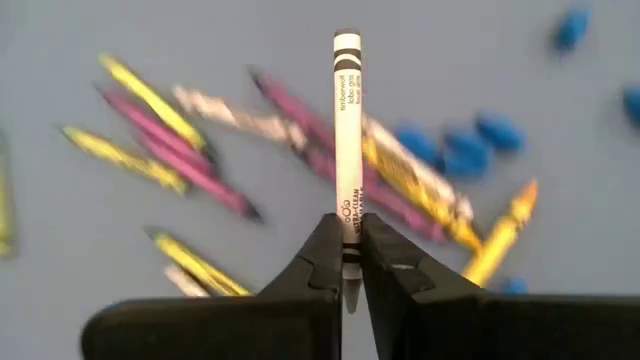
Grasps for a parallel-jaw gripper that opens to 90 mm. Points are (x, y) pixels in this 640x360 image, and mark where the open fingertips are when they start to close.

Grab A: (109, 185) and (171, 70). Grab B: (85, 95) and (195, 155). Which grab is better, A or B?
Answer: A

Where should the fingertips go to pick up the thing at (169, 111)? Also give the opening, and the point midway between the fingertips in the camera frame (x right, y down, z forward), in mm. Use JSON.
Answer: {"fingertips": [[136, 192], [180, 81]], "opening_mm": 71, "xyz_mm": [-95, -25, 193]}

